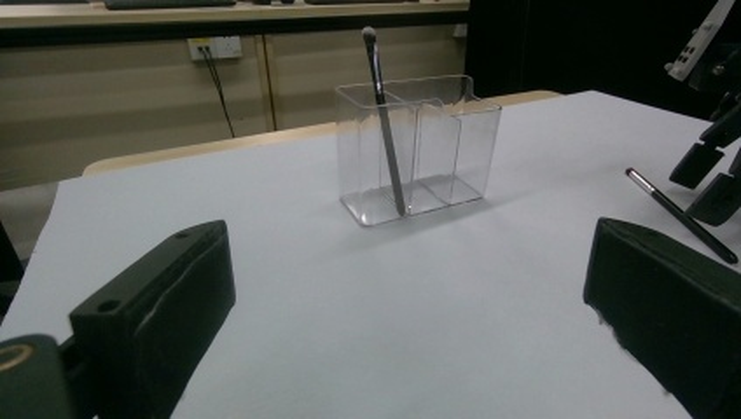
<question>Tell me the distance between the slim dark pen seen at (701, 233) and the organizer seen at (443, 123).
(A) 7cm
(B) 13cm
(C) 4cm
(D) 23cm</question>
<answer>(D) 23cm</answer>
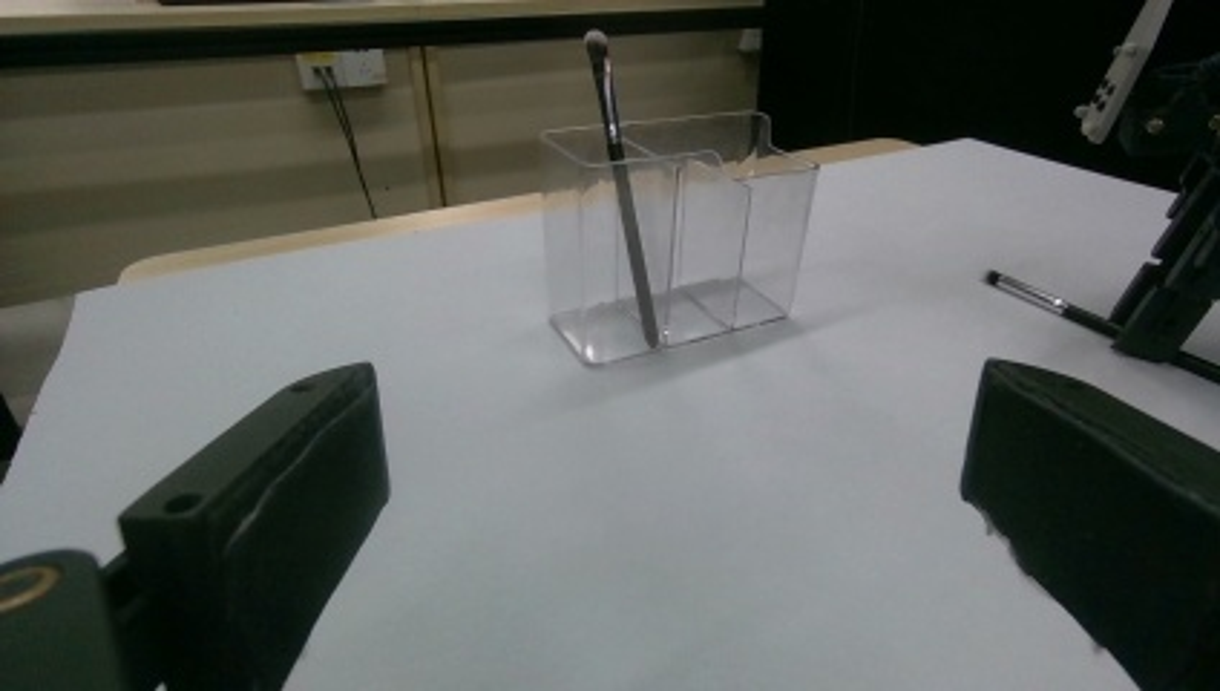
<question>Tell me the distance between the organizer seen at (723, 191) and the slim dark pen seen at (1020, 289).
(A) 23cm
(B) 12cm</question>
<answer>(A) 23cm</answer>
